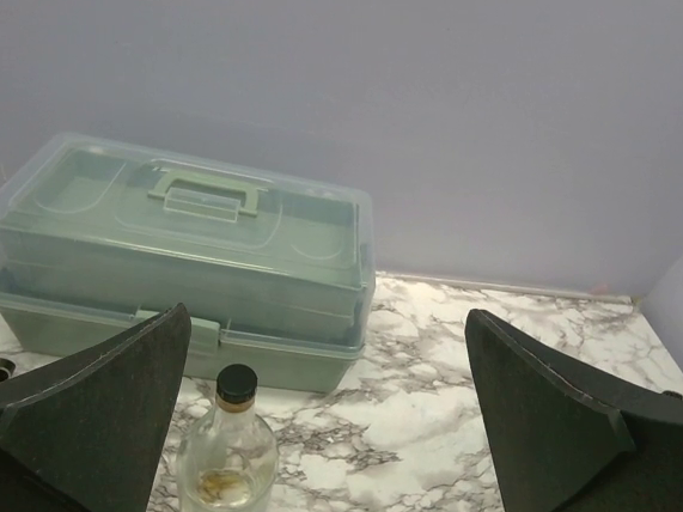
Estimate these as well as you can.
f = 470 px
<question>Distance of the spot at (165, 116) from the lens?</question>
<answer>Close to 62.4 cm.</answer>
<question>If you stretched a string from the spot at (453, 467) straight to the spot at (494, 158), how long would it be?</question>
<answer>Approximately 44.1 cm.</answer>
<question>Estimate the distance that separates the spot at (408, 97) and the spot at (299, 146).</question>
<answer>They're about 16.5 cm apart.</answer>
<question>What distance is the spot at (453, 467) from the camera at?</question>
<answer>58.8 cm, roughly.</answer>
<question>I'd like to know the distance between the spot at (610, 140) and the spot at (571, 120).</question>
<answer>I'd say 8.3 cm.</answer>
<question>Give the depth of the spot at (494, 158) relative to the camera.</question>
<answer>I'd say 70.7 cm.</answer>
